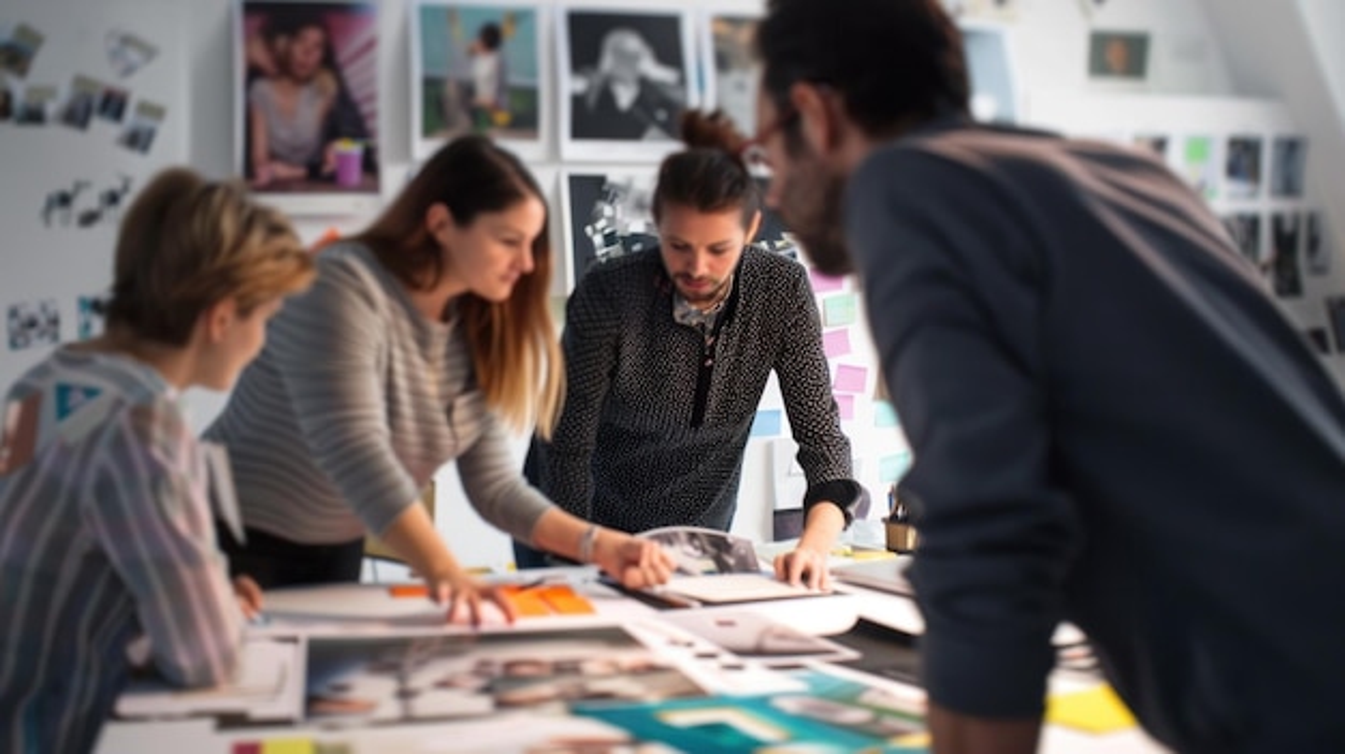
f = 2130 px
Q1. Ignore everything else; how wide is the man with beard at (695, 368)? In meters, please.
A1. Looks like 0.46 metres.

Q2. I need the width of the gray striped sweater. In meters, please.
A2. Around 0.47 metres across.

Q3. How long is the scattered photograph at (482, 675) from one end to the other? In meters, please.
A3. Around 0.47 metres long.

